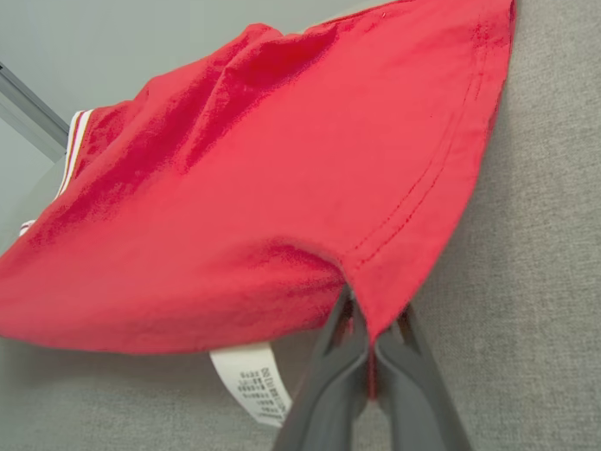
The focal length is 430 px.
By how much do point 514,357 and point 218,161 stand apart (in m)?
0.227

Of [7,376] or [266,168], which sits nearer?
[266,168]

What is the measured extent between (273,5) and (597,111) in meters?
0.762

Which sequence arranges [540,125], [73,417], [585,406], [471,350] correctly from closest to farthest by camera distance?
[585,406] → [471,350] → [540,125] → [73,417]

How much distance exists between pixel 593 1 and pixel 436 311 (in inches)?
7.86

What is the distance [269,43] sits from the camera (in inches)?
13.23

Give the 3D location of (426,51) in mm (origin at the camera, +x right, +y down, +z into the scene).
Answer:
(76, -104, 256)

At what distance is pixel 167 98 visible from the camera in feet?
1.129

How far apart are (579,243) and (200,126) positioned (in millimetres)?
264

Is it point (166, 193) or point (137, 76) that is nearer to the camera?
point (166, 193)

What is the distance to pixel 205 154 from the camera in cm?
32.2

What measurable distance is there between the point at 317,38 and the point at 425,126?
163 millimetres

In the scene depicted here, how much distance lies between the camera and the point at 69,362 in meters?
0.287

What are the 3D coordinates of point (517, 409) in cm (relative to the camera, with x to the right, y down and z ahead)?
(7.2, 6.2, 13.1)

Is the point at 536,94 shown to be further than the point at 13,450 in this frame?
No

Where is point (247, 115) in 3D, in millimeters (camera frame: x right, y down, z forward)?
(-38, -82, 334)

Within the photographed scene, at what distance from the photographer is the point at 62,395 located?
274 mm

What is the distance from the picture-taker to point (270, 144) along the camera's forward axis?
11.12 inches

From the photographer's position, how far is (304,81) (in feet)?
1.048

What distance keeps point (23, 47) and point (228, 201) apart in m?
1.031

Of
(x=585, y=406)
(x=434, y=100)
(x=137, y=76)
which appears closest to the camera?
(x=585, y=406)

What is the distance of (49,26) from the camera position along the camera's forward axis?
3.193 ft

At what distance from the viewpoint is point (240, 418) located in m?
0.192
